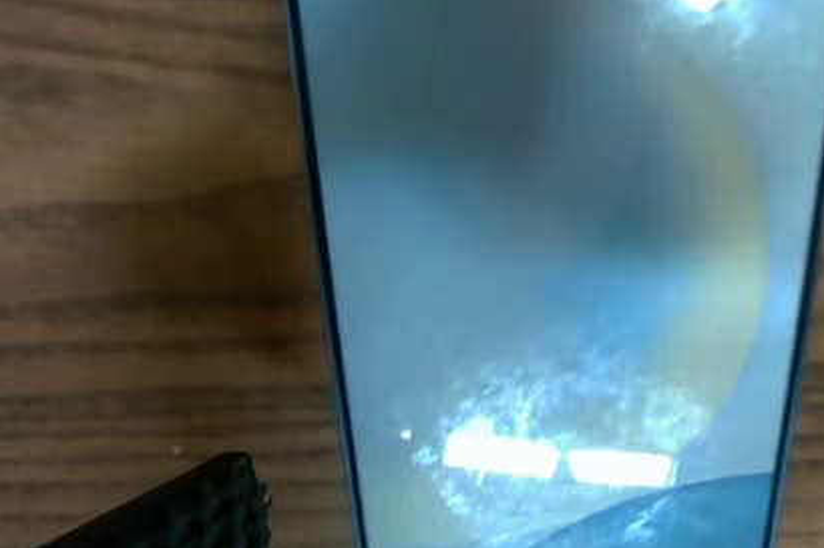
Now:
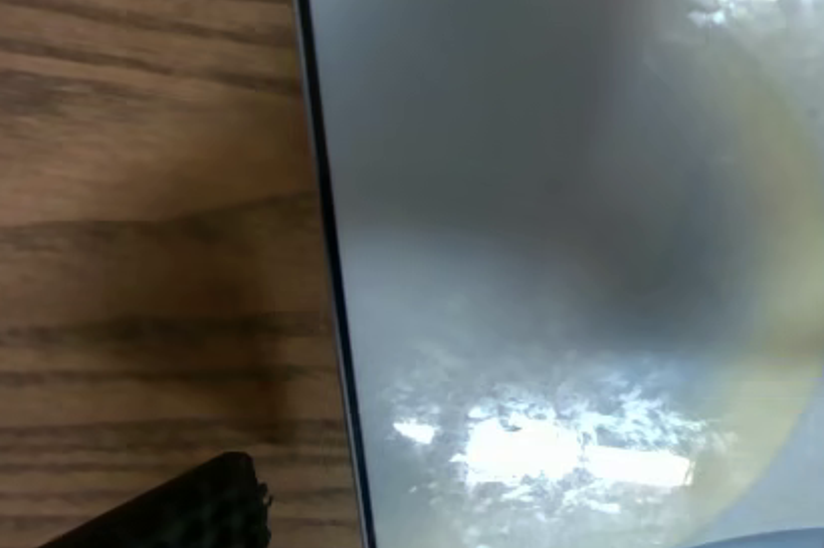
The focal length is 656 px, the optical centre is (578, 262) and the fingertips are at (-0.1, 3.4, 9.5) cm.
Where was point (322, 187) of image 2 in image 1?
[312, 181]
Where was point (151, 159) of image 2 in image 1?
[153, 145]
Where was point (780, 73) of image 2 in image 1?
[712, 63]
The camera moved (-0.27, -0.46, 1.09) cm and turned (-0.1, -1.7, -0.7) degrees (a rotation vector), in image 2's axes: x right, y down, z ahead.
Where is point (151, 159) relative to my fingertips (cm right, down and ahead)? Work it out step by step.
Same point in image 1: (153, 145)
Lens distortion: small
Corrected for the turn = (153, 145) rotated by (0.1, 1.7, 0.7) degrees = (181, 141)
Parallax in x = 181 − 151 = 30 px
Pixels from centre = 181 − 578 = -397 px
Depth = (focal length × move right − pixels from centre × move ahead) ÷ parallax = (656 × (-0.27) − (-397) × 1.09) ÷ 30 = (-177.12 − (-432.73)) ÷ 30 = 255.61 ÷ 30 = 8.5 cm
Right of the camera = (x − centre x) × depth ÷ focal length = (151 − 578) × 8.5 ÷ 656 = -5.5 cm
Down from the camera = (y − centre y) × depth ÷ focal length = (159 − 262) × 8.5 ÷ 656 = -1.3 cm
From the fingertips = (right, down, depth) − fingertips = (-5.5, -1.3, 8.5) − (-0.1, 3.4, 9.5) = (-5.4, -4.7, -1.0) cm
Between the fingers? no
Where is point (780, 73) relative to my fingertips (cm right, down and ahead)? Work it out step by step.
Same point in image 1: (712, 63)
Lens distortion: small
Corrected for the turn = (712, 63) rotated by (0.1, 1.7, 0.7) degrees = (735, 62)
Parallax in x = 735 − 780 = -45 px
Pixels from centre = 735 − 578 = 157 px
Depth = (focal length × move right − pixels from centre × move ahead) ÷ parallax = (656 × (-0.27) − 157 × 1.09) ÷ (-45) = (-177.12 − 171.13) ÷ (-45) = -348.25 ÷ (-45) = 7.7 cm
Right of the camera = (x − centre x) × depth ÷ focal length = (780 − 578) × 7.7 ÷ 656 = 2.4 cm
Down from the camera = (y − centre y) × depth ÷ focal length = (73 − 262) × 7.7 ÷ 656 = -2.2 cm
From the fingertips = (right, down, depth) − fingertips = (2.4, -2.2, 7.7) − (-0.1, 3.4, 9.5) = (2.5, -5.6, -1.8) cm
Between the fingers? no
